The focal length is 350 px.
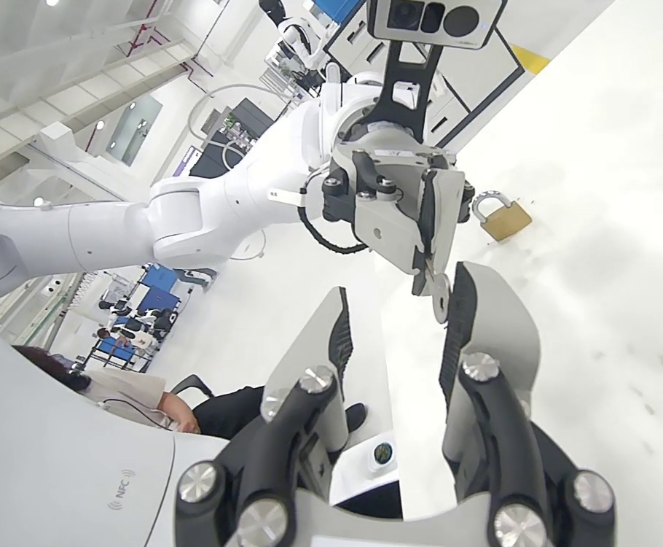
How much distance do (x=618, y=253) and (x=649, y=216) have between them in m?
0.037

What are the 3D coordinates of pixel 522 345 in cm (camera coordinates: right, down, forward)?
(5.2, 1.9, 8.7)

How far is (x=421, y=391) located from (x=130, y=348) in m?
5.496

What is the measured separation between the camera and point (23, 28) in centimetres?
397.7

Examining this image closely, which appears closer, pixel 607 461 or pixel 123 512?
pixel 607 461

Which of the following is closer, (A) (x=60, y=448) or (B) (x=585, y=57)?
(A) (x=60, y=448)

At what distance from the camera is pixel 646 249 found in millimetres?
228

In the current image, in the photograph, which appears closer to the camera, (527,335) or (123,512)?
(527,335)

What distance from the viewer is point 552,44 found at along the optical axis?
1859 millimetres

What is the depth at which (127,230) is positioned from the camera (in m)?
0.466

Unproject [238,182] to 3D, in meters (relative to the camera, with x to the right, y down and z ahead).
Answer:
(-0.103, -0.105, 0.417)

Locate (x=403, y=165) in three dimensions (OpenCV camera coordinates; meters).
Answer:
(0.041, -0.061, 0.192)

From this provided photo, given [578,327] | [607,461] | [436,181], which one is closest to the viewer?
[436,181]

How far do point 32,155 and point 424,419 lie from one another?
586.3 cm

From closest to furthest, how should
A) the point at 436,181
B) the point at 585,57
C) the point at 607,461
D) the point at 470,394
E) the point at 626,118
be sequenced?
the point at 470,394
the point at 436,181
the point at 607,461
the point at 626,118
the point at 585,57

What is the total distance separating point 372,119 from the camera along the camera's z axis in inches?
9.80

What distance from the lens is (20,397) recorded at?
1.130ft

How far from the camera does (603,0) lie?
1674mm

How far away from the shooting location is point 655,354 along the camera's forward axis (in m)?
0.190

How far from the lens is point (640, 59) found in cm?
32.5

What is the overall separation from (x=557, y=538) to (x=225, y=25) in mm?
6833

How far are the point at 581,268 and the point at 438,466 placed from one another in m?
0.210

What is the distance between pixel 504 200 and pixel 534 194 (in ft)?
0.160
